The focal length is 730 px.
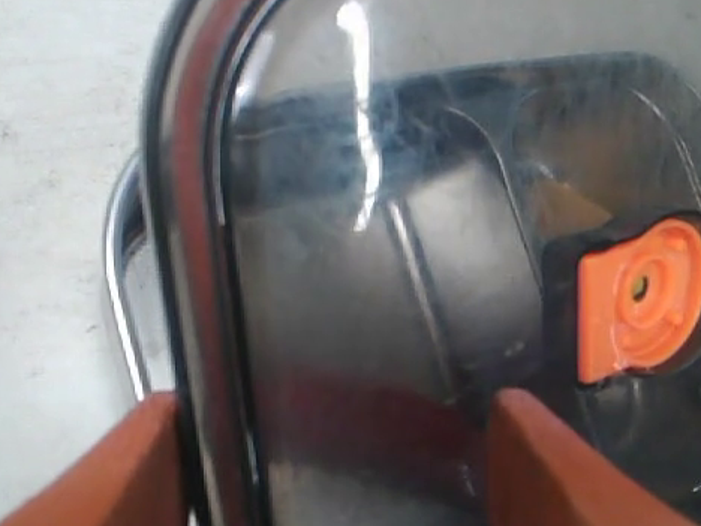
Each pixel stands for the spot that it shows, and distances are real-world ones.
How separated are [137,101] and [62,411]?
0.091m

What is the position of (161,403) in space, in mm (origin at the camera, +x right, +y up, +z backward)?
(-28, -21, -109)

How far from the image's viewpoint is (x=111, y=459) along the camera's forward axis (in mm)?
92

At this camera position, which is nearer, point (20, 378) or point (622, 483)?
point (622, 483)

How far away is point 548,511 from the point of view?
0.306 ft

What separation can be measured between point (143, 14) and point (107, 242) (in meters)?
0.075

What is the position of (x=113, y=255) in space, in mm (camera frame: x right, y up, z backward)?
(-65, 2, -201)

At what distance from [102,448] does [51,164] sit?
12.9cm

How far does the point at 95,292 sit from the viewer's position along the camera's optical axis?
20.1 cm

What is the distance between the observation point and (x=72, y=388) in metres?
0.194

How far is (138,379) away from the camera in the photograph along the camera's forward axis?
0.654 ft

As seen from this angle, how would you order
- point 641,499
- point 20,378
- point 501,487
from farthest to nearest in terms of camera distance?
point 20,378 → point 501,487 → point 641,499

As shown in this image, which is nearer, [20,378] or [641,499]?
[641,499]

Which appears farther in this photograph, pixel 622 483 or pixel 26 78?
pixel 26 78

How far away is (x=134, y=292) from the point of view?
205 mm

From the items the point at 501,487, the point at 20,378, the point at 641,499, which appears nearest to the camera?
the point at 641,499

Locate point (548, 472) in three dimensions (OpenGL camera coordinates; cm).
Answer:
(2.4, -2.6, -9.2)

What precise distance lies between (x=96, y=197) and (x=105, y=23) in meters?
0.054

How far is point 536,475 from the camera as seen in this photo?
0.318 feet

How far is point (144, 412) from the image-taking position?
0.105 m

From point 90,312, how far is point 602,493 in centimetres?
15.1

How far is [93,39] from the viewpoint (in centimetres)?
21.6

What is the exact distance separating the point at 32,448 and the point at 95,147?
8.4cm
